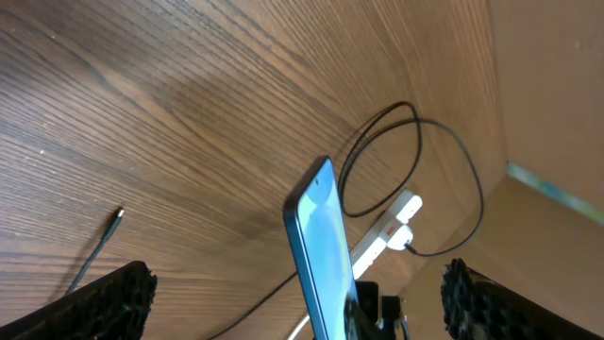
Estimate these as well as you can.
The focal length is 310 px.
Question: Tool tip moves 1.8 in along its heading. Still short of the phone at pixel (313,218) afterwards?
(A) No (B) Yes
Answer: B

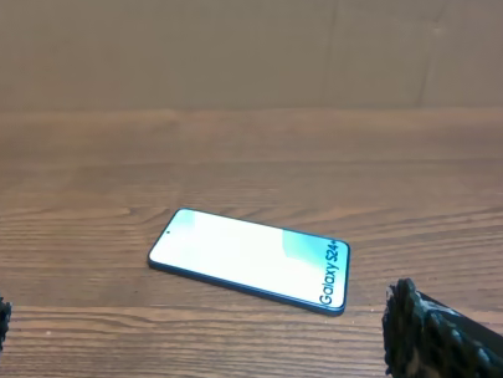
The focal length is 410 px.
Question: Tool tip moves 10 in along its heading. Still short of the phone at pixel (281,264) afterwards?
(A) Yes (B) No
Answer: B

